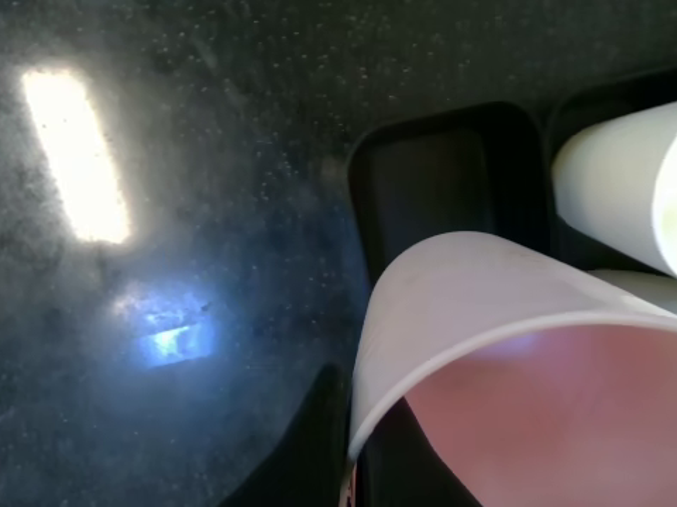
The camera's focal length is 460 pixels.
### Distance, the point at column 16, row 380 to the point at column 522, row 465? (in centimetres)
22.6 centimetres.

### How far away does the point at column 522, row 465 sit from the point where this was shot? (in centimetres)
12.6 centimetres.

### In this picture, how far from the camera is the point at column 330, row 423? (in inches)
3.1 inches.

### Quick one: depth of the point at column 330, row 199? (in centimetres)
23.0 centimetres.

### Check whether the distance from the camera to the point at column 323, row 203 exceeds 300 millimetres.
No.

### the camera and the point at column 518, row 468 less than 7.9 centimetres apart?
No.

